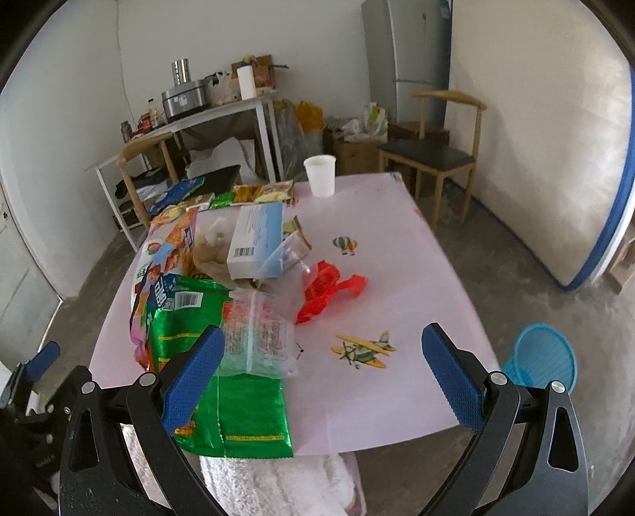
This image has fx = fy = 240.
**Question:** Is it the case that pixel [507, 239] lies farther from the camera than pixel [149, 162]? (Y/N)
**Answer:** N

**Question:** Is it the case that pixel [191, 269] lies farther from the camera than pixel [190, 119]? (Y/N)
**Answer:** N

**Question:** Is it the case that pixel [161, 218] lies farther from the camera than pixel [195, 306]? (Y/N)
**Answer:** Y

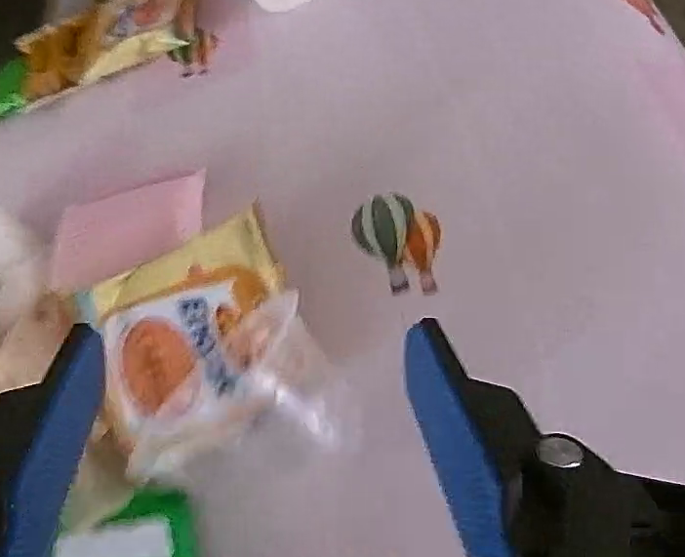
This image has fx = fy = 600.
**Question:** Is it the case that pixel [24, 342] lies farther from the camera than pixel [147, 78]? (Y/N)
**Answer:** N

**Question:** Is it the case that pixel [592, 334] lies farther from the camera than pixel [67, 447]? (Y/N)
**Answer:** Y

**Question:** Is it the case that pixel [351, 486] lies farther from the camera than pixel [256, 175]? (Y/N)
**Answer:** N

